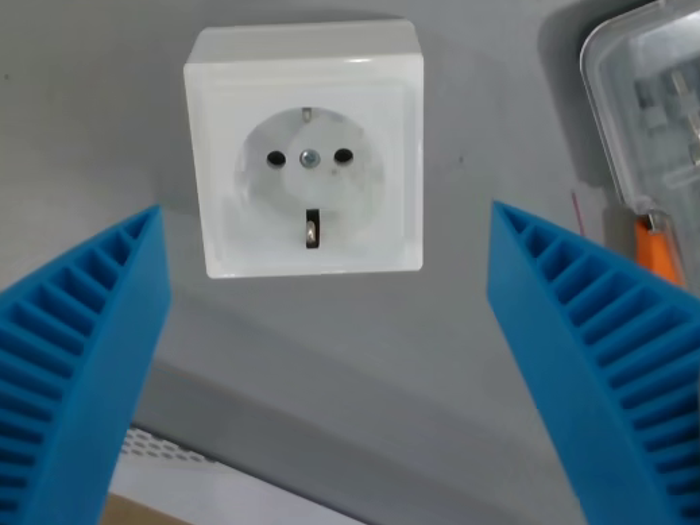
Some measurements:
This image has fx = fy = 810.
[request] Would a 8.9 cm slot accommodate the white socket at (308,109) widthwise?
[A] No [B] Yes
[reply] [B]
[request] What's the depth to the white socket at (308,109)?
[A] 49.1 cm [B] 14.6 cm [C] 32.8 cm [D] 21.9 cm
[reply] [D]
